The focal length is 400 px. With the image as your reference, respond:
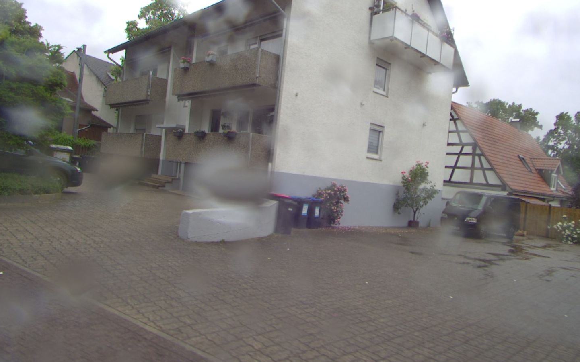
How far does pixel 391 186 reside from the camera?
1820 cm

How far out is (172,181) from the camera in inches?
722

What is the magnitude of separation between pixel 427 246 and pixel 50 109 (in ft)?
37.3

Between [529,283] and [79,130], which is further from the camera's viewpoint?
[79,130]

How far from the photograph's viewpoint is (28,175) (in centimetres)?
1001

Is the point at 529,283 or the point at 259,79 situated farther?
the point at 259,79

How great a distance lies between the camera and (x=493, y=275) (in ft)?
30.8

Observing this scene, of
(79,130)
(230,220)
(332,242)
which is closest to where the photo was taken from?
(230,220)

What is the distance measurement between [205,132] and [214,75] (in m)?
3.93

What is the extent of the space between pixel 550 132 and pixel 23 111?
7112 centimetres

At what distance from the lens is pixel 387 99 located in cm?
1746

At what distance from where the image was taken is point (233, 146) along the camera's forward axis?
13.8 metres

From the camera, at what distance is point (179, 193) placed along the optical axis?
689 inches

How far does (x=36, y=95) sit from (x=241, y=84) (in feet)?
21.0

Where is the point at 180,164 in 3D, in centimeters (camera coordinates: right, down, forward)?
(-505, -73, 1872)

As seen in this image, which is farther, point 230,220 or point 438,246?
point 438,246

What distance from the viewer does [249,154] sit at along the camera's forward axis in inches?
524

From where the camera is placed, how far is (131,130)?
2535 centimetres

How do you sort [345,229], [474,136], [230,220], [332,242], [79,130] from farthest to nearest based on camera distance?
[79,130] > [474,136] > [345,229] > [332,242] > [230,220]

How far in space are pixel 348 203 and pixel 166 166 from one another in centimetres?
995

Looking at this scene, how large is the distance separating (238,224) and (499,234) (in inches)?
607

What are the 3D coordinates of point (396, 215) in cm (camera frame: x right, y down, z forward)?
(508, 161, 1865)

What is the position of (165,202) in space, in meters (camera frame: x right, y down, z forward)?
(-3.99, 0.65, 13.05)
